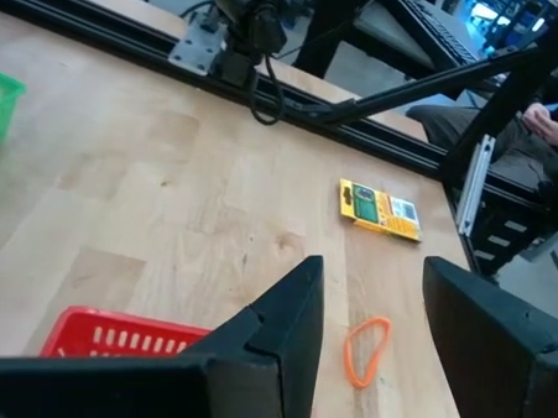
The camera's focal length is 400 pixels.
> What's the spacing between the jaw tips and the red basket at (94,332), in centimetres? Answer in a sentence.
I estimate 20.9 cm.
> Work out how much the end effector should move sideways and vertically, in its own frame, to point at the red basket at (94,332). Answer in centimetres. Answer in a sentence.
Go 15.6 cm to the left and 10.0 cm down.
